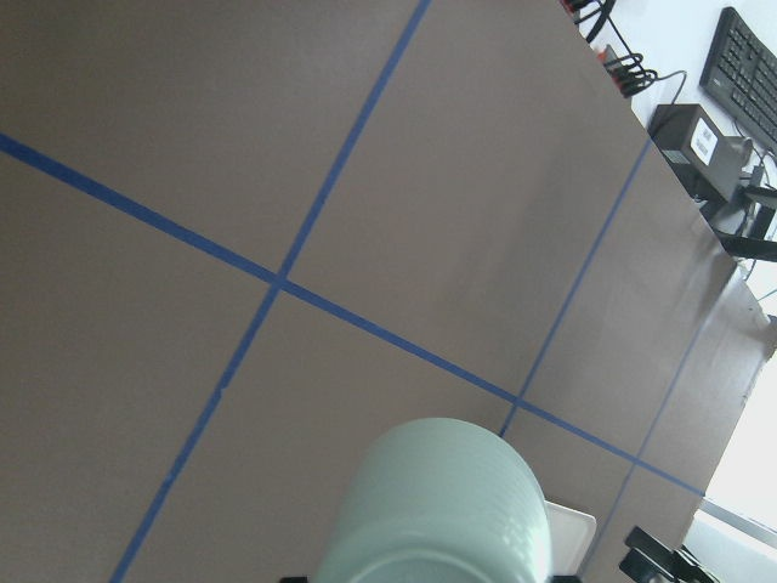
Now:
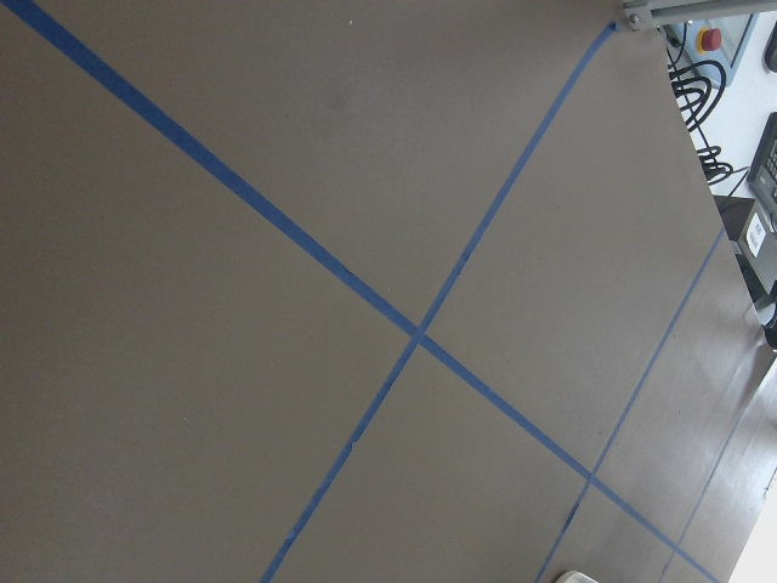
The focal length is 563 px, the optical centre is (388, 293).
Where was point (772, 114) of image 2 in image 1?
[725, 10]
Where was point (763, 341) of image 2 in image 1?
[719, 251]
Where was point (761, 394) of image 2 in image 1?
[724, 303]
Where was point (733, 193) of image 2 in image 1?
[676, 100]
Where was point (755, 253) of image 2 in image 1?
[706, 160]
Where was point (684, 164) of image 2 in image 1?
[586, 77]
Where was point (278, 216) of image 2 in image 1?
[85, 181]
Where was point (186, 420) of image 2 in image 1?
[28, 383]
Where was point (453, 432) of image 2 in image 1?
[340, 371]
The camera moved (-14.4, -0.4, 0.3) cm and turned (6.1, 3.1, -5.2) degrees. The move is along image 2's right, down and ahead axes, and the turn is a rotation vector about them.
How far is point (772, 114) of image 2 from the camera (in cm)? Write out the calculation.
Match in image 1: (725, 10)
Lens distortion: small
Corrected for the turn = (725, 10) rotated by (-6.1, -3.1, 5.2) degrees = (692, 116)
Shift in x = 692 - 772 = -80 px
Pixels from centre = 692 - 388 = 304 px
Depth = (focal length * move right - pixels from centre * move ahead) / shift = (563 * (-14.4) - 304 * 0.3) / (-80) = (-8107.2 - 91.2) / (-80) = -8198.4 / (-80) = 102.5 cm
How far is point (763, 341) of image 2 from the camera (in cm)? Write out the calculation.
Match in image 1: (719, 251)
Lens distortion: small
Corrected for the turn = (719, 251) rotated by (-6.1, -3.1, 5.2) degrees = (679, 339)
Shift in x = 679 - 763 = -84 px
Pixels from centre = 679 - 388 = 291 px
Depth = (focal length * move right - pixels from centre * move ahead) / shift = (563 * (-14.4) - 291 * 0.3) / (-84) = (-8107.2 - 87.3) / (-84) = -8194.5 / (-84) = 97.6 cm
